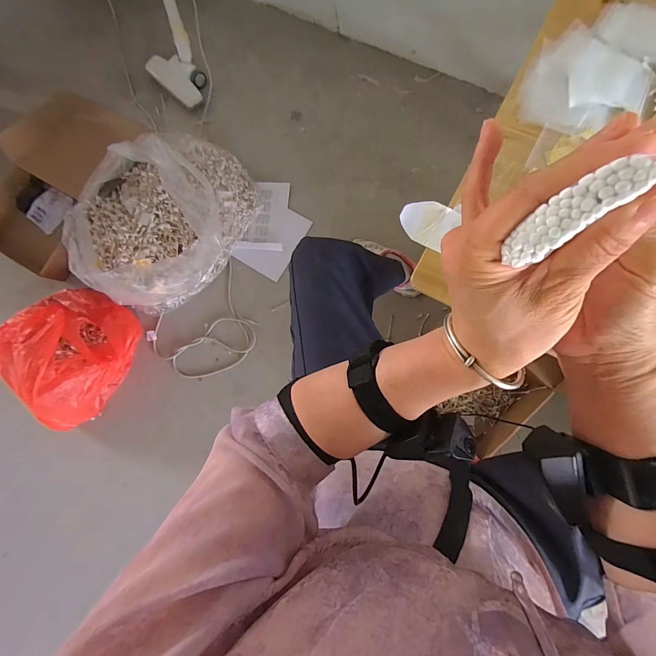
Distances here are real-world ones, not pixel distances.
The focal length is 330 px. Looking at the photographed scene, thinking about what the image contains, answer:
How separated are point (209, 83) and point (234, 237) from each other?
558 mm

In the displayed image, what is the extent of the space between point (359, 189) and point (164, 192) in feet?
1.81

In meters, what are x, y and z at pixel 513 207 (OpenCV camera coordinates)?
(0.082, -0.054, 0.143)

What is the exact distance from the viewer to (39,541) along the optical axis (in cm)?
109.8

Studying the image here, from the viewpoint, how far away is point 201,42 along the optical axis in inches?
40.60

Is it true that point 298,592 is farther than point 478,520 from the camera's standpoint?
No

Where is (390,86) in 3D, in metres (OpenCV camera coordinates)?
(0.196, -0.756, 1.003)

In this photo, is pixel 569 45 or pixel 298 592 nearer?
pixel 298 592

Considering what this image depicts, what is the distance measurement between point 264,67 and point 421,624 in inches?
54.38

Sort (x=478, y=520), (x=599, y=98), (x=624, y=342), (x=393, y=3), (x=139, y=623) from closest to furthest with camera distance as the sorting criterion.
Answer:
(x=139, y=623)
(x=624, y=342)
(x=478, y=520)
(x=599, y=98)
(x=393, y=3)

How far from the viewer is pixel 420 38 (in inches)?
36.46

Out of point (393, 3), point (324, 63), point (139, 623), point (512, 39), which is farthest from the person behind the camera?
point (324, 63)

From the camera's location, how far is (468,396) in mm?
902

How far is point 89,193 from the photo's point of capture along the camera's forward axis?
0.96 meters

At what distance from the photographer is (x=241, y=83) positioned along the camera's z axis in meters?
1.09

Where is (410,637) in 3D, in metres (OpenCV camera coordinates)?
(0.046, 0.169, 0.187)

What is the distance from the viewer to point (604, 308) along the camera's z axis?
194mm

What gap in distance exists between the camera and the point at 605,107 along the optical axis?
436mm

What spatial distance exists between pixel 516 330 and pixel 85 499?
1438mm

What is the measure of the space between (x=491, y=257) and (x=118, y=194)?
1.21 meters

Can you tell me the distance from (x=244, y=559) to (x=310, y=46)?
52.70 inches

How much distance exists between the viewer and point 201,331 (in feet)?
3.48

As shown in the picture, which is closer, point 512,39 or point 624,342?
point 624,342
